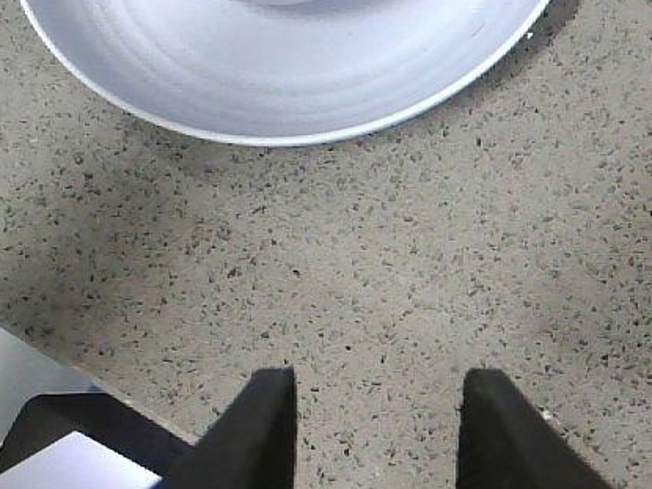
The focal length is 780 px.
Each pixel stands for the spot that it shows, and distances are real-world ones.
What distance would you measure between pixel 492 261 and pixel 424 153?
4.8cm

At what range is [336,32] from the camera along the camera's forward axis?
0.29 metres

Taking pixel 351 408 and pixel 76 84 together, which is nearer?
pixel 351 408

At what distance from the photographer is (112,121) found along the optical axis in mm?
305

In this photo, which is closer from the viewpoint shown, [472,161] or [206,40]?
[472,161]

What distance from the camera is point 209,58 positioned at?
0.30 meters

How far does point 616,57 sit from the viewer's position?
28.1cm

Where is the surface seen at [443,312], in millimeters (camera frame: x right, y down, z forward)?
(41, 23, 264)

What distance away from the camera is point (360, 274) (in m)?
0.27

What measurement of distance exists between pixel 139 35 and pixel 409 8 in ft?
0.34

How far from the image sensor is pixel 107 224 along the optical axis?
0.29 metres

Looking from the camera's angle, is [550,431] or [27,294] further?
[27,294]

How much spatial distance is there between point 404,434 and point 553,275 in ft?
0.24

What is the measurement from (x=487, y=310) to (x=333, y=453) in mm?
70

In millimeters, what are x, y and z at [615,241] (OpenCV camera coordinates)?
(100, -1, 262)

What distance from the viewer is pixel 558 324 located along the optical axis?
25.7 cm

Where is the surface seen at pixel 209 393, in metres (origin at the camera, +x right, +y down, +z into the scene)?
(-0.039, 0.051, 0.268)

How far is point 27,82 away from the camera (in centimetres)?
31.5

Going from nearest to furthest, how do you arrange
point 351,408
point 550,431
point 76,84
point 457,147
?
point 550,431 < point 351,408 < point 457,147 < point 76,84

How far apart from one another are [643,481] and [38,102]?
25.8 centimetres

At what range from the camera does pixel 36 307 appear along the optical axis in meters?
0.29

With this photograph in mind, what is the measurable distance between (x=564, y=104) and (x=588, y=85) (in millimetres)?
12

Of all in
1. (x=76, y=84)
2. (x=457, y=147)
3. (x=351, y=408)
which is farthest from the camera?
(x=76, y=84)
